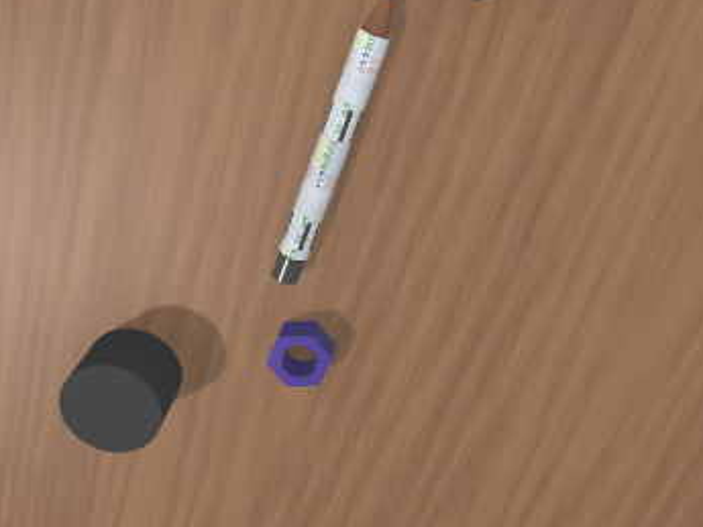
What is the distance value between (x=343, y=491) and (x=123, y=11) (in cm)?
24.4

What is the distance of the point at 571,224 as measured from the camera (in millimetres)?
338

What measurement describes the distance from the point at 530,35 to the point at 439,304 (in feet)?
0.395

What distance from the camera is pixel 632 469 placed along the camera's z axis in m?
0.387

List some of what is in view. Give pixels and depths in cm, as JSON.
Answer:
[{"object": "cap", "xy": [121, 391], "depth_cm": 35.5}, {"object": "nut", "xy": [294, 367], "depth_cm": 37.2}, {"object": "marker", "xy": [335, 141], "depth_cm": 31.9}]

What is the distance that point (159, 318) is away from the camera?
37.5cm

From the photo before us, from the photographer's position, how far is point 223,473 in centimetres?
41.0

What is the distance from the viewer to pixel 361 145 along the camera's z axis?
0.332m

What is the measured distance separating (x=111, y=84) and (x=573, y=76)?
18.3 centimetres

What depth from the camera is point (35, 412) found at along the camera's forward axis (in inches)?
15.91

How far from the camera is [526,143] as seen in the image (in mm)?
325

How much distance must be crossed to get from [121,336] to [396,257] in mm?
129

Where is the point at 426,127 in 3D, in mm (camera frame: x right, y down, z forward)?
(30, -55, 326)

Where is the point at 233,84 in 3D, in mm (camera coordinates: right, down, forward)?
(-47, -72, 326)

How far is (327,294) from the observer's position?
0.362 metres
